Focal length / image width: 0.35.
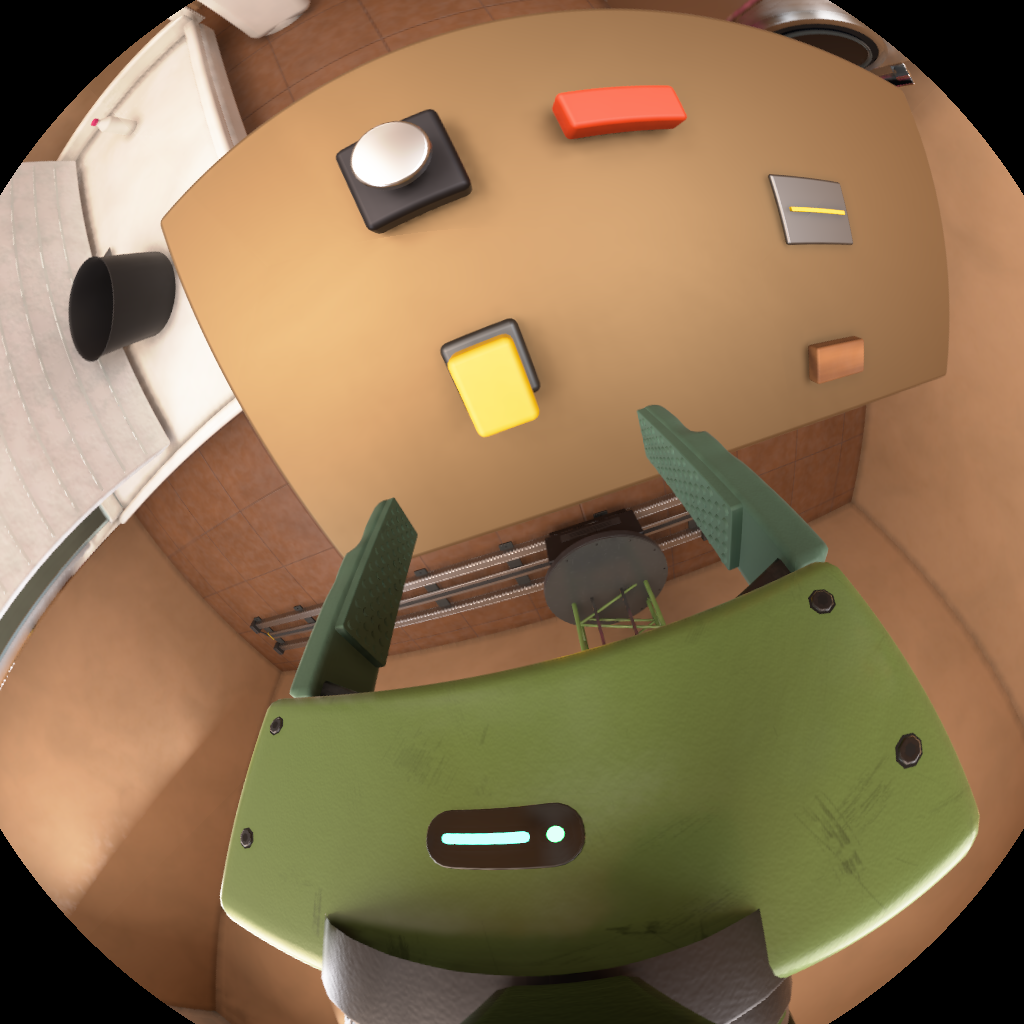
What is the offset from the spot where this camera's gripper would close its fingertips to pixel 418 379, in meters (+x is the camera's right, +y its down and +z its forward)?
(-0.099, -0.121, 0.202)

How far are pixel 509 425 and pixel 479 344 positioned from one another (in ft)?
0.251

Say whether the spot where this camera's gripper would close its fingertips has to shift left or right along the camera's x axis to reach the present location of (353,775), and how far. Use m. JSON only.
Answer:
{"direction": "left", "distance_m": 0.026}

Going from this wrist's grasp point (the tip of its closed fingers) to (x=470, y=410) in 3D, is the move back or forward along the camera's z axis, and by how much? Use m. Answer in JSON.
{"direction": "forward", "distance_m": 0.160}

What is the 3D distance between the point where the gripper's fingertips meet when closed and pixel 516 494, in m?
0.285

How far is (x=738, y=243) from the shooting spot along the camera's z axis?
26.1 cm

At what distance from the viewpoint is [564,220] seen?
0.858 ft

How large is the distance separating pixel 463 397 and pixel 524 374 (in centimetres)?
5.6

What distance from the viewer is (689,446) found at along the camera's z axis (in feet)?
0.319

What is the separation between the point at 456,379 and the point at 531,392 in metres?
0.065

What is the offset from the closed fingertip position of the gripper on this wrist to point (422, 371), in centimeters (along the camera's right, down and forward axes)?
(-9.4, -12.8, 19.7)

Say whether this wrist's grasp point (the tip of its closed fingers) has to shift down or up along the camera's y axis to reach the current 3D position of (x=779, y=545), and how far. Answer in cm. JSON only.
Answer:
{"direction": "down", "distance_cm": 2.1}

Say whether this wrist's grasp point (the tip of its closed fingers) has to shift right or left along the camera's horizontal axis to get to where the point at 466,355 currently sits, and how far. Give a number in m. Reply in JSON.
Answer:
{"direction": "left", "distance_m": 0.040}

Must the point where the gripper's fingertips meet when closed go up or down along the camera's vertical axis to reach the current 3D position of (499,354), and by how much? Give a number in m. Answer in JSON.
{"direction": "up", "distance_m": 0.114}

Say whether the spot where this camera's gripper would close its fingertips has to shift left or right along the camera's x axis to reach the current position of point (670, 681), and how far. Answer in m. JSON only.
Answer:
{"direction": "right", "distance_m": 0.017}

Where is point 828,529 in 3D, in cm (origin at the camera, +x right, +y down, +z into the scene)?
(173.6, 9.6, 145.7)

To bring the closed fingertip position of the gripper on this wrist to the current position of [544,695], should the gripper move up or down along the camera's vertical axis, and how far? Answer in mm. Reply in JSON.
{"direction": "down", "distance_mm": 39}

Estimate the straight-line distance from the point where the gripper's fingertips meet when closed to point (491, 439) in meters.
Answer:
0.253

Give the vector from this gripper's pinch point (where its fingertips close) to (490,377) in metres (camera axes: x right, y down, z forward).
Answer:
(-0.021, -0.098, 0.143)

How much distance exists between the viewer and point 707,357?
1.111 ft
